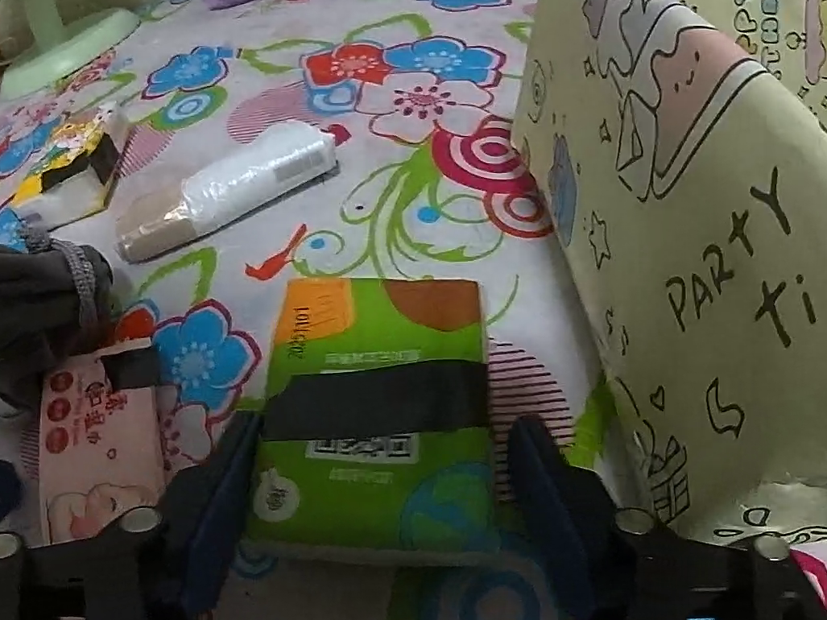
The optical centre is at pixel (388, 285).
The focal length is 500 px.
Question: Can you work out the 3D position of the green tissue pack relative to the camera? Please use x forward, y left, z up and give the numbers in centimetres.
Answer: (11.3, 0.3, -1.9)

